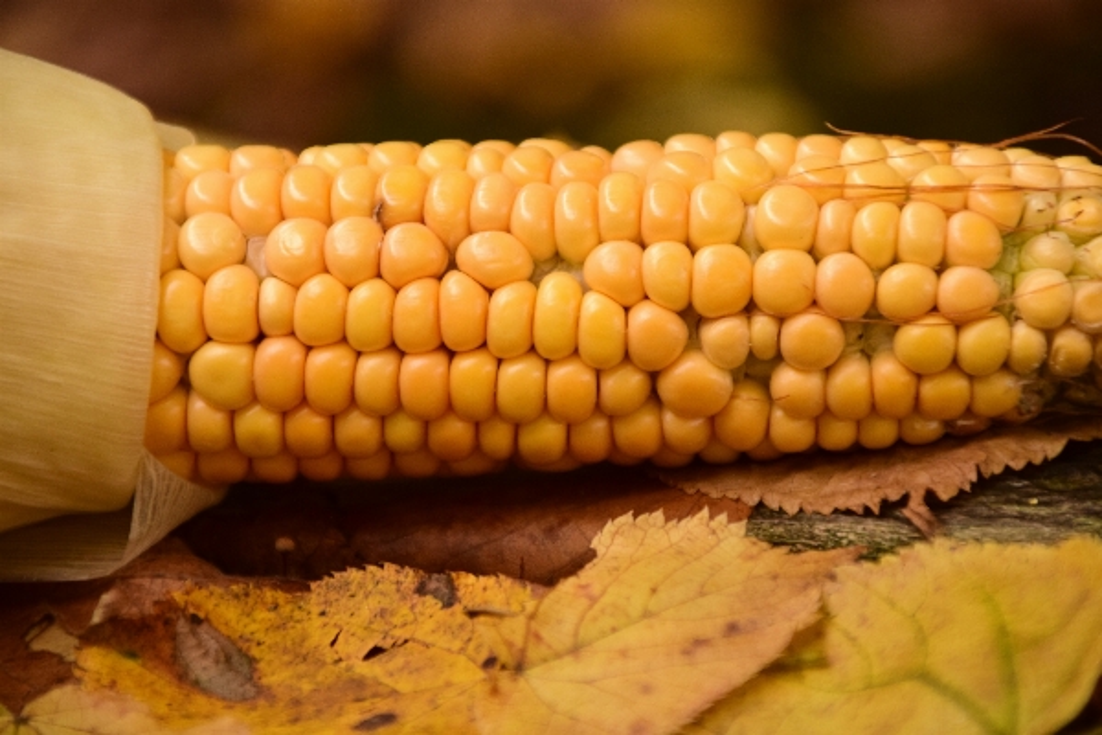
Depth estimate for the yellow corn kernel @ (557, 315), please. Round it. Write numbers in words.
Seven inches.

